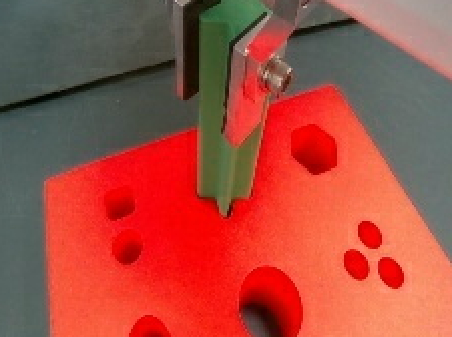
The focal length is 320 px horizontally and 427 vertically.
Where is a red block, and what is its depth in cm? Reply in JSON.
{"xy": [364, 299], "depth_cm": 17.9}
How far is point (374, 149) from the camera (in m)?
0.228
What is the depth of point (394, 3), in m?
0.066
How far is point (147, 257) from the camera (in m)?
0.191
